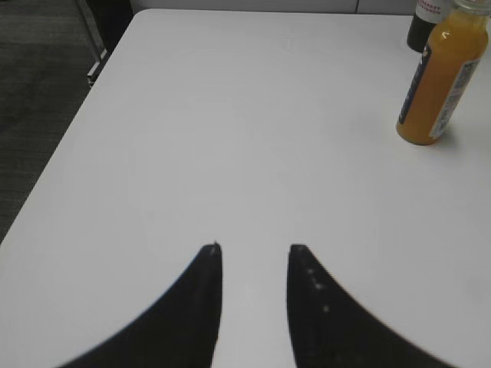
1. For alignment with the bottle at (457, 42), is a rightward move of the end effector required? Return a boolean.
true
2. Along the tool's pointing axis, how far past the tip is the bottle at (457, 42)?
28.6 cm
